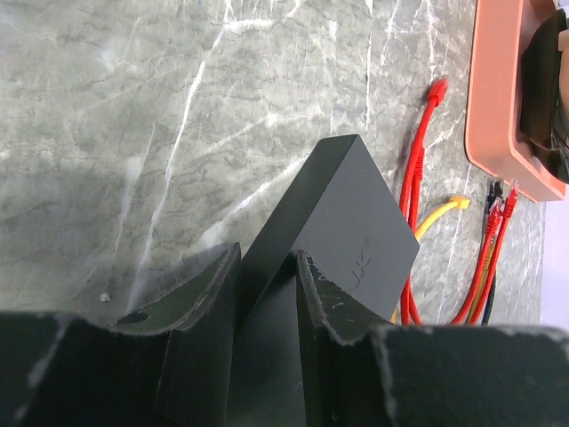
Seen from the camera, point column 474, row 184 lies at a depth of 36.8 centimetres.
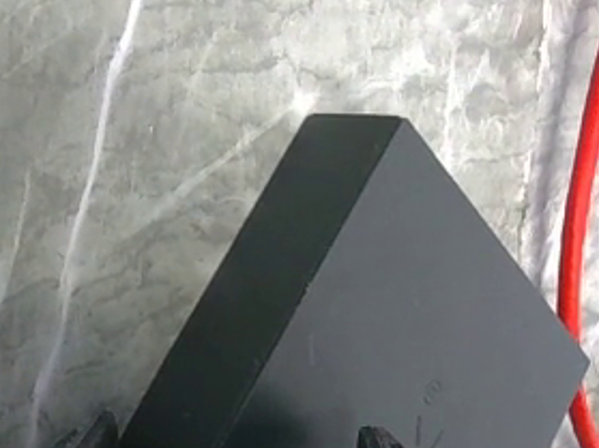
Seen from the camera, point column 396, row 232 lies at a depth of 15.5 centimetres.
